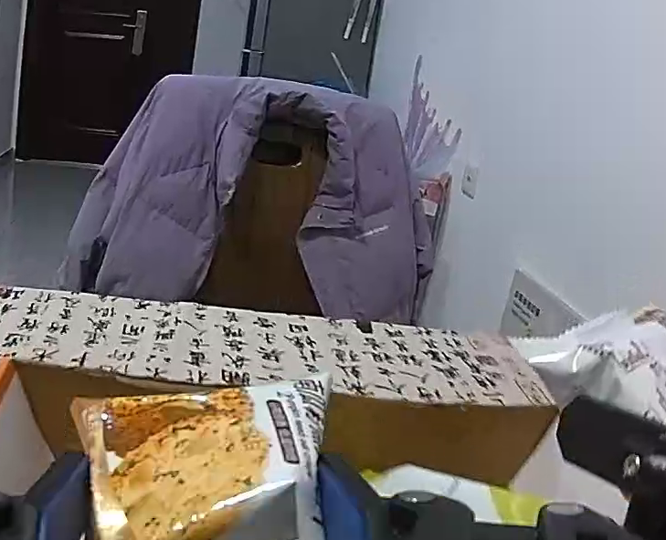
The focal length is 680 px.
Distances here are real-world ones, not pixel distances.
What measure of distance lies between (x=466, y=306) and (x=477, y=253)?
15.3 centimetres

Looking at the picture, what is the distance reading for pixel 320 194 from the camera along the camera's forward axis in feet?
3.863

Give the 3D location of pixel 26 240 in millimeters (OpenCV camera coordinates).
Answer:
(-1377, -145, 2868)

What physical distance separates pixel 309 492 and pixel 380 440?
0.254 metres

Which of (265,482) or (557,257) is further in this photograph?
(557,257)

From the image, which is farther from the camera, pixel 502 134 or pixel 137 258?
pixel 502 134

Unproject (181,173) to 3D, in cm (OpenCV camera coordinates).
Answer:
(-25.0, -16.3, 111.6)

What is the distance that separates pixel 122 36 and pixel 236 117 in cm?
367.1

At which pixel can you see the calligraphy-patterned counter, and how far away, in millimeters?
[121,333], 544 millimeters

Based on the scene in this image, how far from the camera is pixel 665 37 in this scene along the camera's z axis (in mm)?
1150

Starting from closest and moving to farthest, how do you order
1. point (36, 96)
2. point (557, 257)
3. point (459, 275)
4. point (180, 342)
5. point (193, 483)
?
1. point (193, 483)
2. point (180, 342)
3. point (557, 257)
4. point (459, 275)
5. point (36, 96)

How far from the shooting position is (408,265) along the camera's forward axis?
123.7cm

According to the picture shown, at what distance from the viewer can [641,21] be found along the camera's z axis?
1220mm

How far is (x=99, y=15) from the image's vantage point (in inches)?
166.50

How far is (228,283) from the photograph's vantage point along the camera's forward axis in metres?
1.210

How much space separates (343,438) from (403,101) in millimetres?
2363

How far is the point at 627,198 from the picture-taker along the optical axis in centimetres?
126.9

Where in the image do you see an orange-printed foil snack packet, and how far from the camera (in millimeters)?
(198, 479), 135 millimeters

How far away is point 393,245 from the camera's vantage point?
1.212 metres
